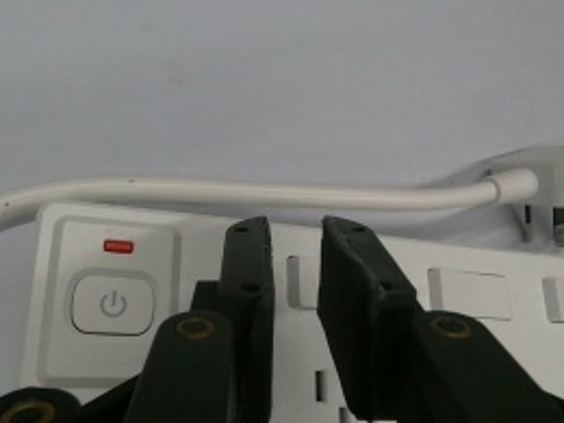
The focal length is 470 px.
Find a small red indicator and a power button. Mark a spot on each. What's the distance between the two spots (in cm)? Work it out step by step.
Small red indicator: at (113, 246), depth: about 11.1 cm
Power button: at (113, 298), depth: about 10.7 cm
Gap in the image plane: about 1.2 cm
Depth gap = 11.1 - 10.7 = 0.4 cm
Total distance = sqrt(gap in the image plane^2 + depth gap^2) = sqrt(1.2^2 + 0.4^2) = 1.3 cm
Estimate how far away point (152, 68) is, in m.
0.15
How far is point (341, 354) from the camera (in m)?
0.09
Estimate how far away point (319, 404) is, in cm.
11.7
